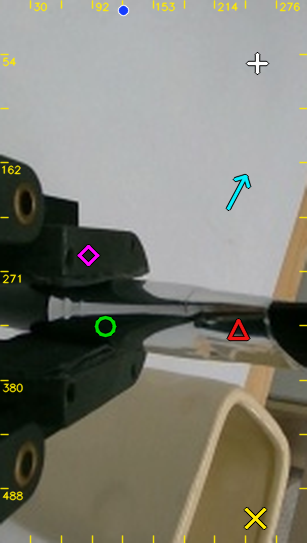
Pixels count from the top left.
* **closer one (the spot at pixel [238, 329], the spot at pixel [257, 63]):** spot at pixel [238, 329]
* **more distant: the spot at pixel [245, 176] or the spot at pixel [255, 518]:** spot at pixel [245, 176]
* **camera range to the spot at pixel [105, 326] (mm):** 83
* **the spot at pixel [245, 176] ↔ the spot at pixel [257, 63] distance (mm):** 109
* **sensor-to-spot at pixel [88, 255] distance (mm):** 80
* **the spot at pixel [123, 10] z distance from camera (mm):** 303
